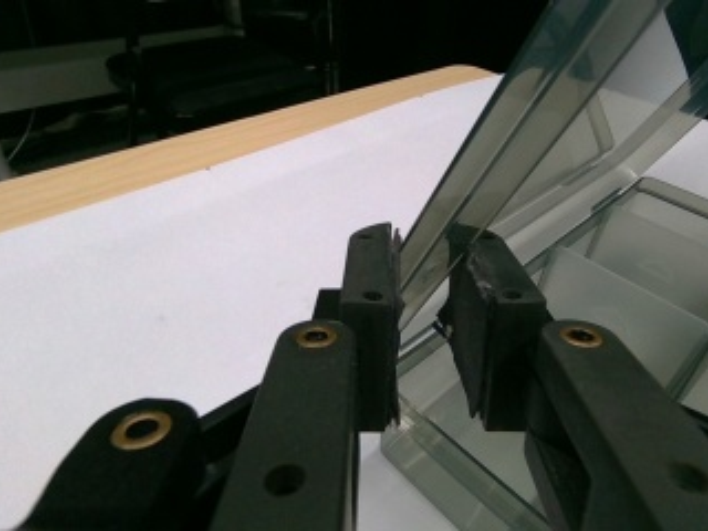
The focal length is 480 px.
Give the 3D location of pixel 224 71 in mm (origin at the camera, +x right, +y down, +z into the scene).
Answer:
(-295, -445, 1126)

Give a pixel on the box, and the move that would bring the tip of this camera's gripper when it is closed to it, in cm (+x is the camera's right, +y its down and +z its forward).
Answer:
[700, 290], offset (13.2, 0.4, 8.4)

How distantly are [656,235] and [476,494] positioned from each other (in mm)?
149

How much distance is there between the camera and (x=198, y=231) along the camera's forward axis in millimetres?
265

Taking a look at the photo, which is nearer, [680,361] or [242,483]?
[242,483]

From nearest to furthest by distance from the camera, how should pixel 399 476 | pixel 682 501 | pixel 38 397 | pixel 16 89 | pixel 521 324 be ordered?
pixel 682 501 → pixel 521 324 → pixel 399 476 → pixel 38 397 → pixel 16 89

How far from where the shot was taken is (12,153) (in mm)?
1540

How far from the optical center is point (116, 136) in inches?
72.07

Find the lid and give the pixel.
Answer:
[589,100]

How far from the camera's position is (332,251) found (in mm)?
253

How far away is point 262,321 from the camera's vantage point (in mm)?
214

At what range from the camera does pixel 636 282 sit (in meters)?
0.22

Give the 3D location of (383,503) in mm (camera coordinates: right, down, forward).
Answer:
(10, 76, 152)

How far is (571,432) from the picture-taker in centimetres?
5.9

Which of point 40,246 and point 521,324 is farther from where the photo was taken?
point 40,246

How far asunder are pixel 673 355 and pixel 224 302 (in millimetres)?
185

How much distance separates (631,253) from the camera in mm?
212

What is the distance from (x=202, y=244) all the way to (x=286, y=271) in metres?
0.05

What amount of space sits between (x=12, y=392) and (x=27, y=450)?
0.093 ft
